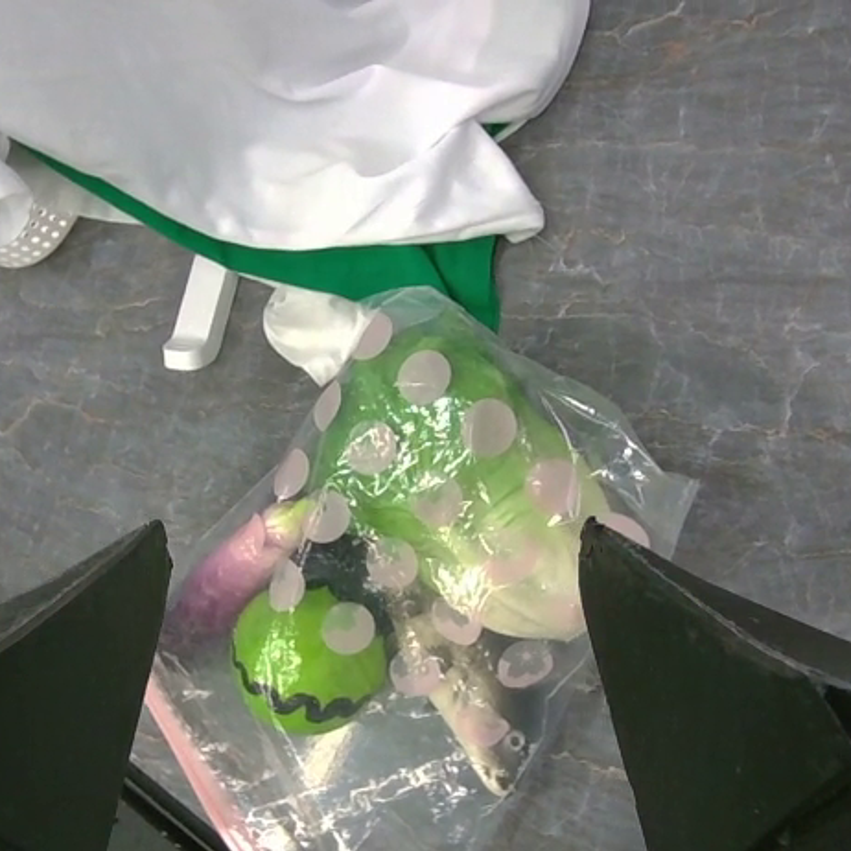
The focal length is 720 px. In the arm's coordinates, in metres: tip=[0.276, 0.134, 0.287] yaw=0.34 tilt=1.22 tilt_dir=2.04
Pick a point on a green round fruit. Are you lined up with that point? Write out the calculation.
Green round fruit: pixel (308, 658)
Spot straight below the gripper: (528, 621)
Offset right in the picture ≈ -0.108 m
Offset up in the picture ≈ -0.014 m
Picture right, in the arm's axes = (cos(yaw), sin(yaw)) = (cos(0.34), sin(0.34)) = (0.943, 0.333)
Picture up, in the arm's axes = (-sin(yaw), cos(yaw)) = (-0.333, 0.943)
Move = offset right × picture right + offset up × picture up = -0.108 × (0.943, 0.333) + (-0.014) × (-0.333, 0.943) = (-0.097, -0.049) m
Target = tip + move = (0.276, 0.134) + (-0.097, -0.049) = (0.179, 0.085) m
Distance to move = √((-0.097)² + (-0.049)²) = 0.109 m
Lined up (within 0.02 m)? 0.109 ≥ 0.02, so no
